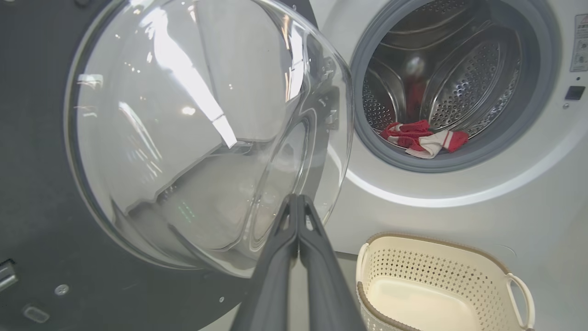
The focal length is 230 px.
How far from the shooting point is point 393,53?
0.649 meters

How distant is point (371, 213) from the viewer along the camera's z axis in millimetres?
511

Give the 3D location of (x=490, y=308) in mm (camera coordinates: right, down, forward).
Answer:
(382, 285, 419)

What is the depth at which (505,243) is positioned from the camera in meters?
0.445

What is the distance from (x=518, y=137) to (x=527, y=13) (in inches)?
7.54

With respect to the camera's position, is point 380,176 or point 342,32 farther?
point 380,176

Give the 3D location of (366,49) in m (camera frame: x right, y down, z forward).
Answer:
(0.121, -0.186, 0.374)

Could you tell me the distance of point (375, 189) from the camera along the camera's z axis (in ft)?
1.611

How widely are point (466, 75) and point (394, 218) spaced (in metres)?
0.401

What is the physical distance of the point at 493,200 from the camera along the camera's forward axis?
0.412 m

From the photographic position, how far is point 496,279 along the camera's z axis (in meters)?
0.416

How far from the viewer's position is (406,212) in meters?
0.482

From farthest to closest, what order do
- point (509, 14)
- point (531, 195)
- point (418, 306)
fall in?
point (418, 306) → point (531, 195) → point (509, 14)

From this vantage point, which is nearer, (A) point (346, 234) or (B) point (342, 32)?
(B) point (342, 32)

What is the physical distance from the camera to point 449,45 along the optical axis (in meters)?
0.556

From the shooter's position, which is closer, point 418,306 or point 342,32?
point 342,32

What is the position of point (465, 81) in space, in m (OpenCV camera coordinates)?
(0.428, -0.200, 0.551)

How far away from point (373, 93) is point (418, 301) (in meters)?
0.574

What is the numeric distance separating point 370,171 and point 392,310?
0.994ft

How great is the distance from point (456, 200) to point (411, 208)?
3.34 inches

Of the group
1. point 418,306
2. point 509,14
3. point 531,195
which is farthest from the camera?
point 418,306

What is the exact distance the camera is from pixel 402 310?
1.567 ft

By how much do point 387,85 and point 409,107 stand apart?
0.097 metres
